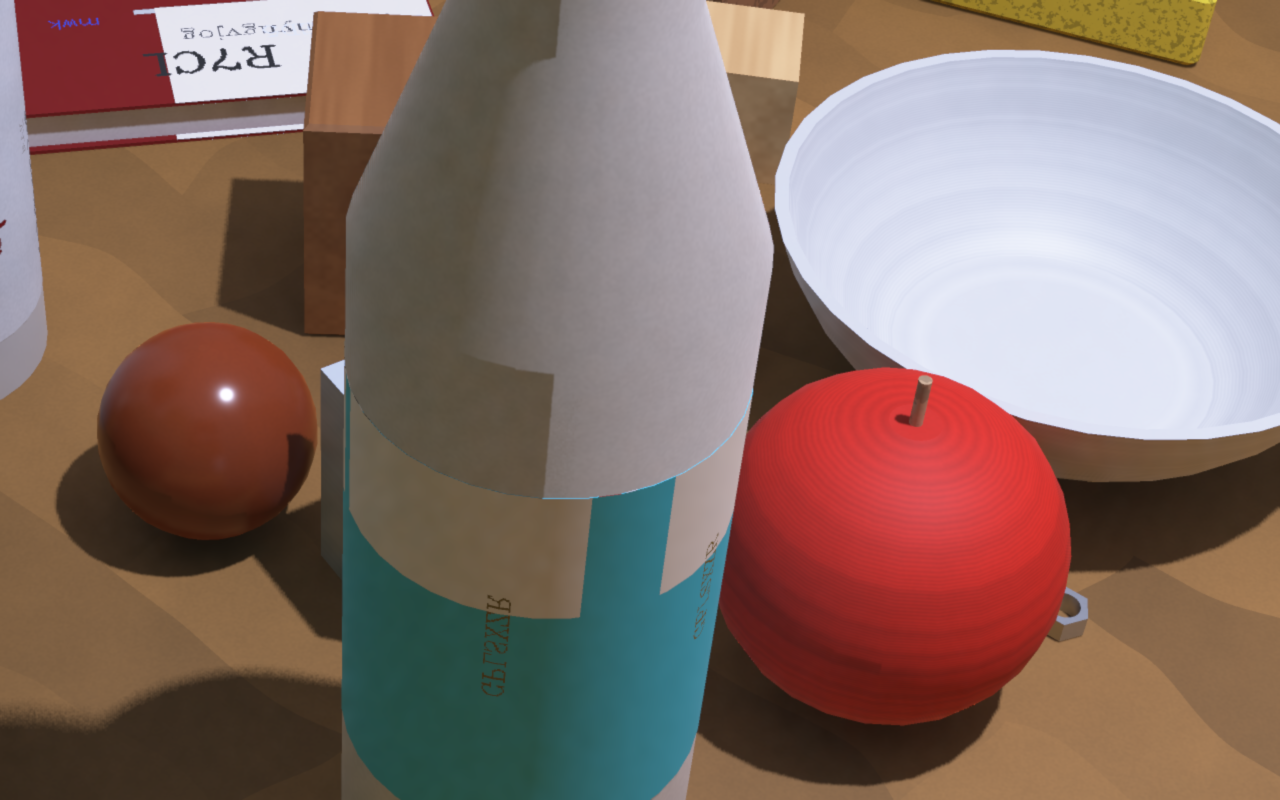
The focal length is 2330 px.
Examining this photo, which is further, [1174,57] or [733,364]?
[1174,57]

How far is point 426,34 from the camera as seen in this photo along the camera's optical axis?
1.664 feet

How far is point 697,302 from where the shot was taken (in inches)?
12.09

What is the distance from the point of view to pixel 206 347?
445 millimetres

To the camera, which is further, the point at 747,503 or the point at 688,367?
the point at 747,503

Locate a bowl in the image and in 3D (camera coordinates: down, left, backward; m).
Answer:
(1052, 250), at (-0.036, -0.098, -0.554)

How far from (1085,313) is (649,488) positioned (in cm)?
24.3

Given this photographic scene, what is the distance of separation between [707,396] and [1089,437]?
0.510ft

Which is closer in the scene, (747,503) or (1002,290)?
(747,503)

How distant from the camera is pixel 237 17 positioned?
58.7cm

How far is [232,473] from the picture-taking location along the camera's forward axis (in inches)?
17.34

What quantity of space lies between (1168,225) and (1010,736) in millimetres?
158

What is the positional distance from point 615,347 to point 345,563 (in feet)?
0.252

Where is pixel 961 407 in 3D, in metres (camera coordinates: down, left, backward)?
(0.001, -0.059, -0.424)

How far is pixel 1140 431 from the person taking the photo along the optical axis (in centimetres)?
45.3

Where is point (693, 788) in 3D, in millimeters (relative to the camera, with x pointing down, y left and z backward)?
(72, -10, -430)

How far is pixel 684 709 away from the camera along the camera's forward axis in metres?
0.369

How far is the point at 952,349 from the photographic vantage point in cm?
52.6
